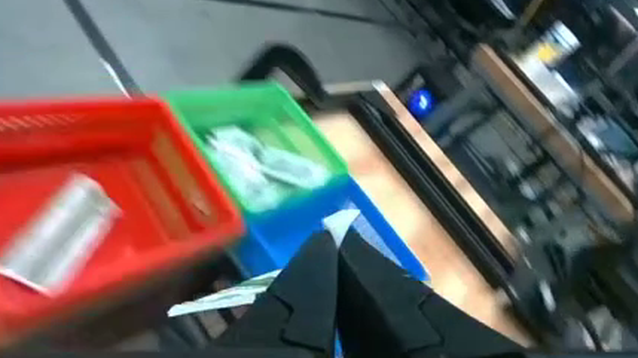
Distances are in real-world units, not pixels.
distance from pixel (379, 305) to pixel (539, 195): 3.15 metres
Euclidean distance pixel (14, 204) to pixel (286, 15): 2.97 metres
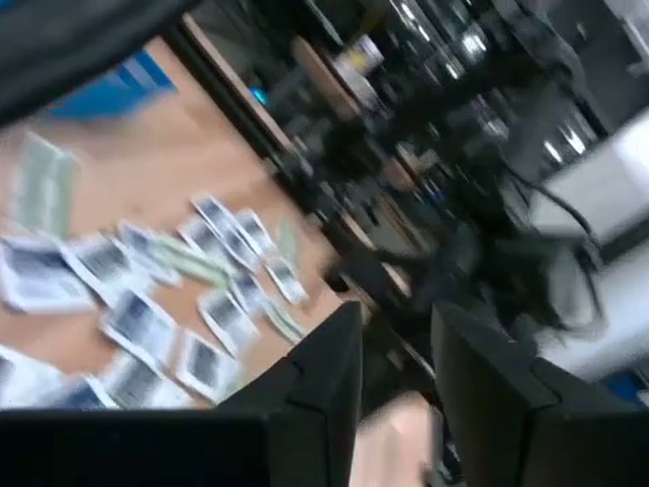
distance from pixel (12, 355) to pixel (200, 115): 0.44 metres
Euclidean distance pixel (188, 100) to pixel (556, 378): 0.62 metres
